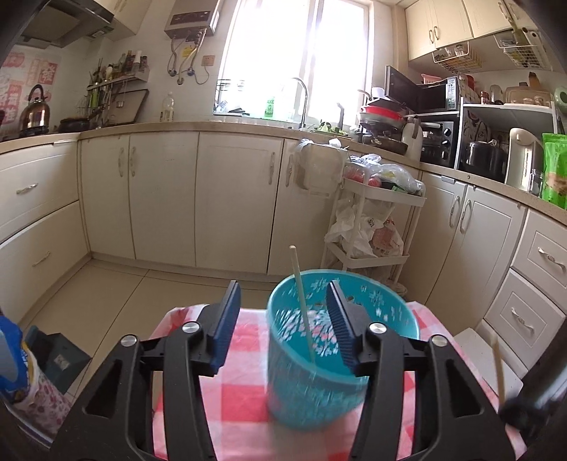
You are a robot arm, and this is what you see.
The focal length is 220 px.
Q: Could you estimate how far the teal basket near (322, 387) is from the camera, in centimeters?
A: The image puts the teal basket near (322, 387) at a depth of 11.2 centimeters.
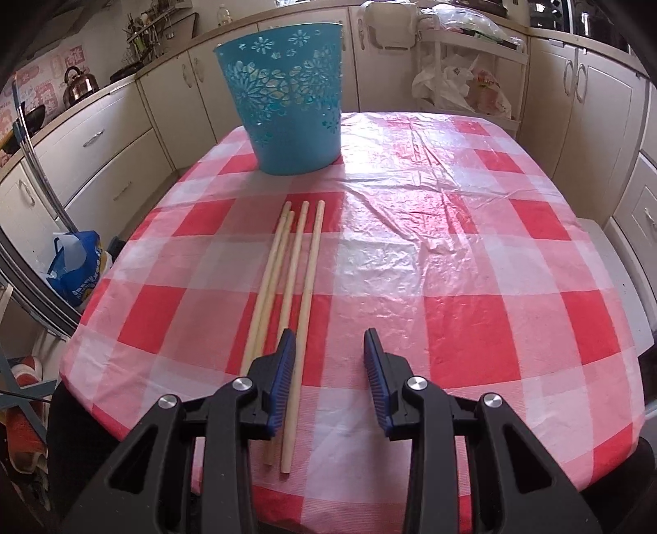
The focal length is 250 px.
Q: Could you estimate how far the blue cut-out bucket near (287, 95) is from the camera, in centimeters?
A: The image puts the blue cut-out bucket near (287, 95) at a depth of 18.1 centimeters.
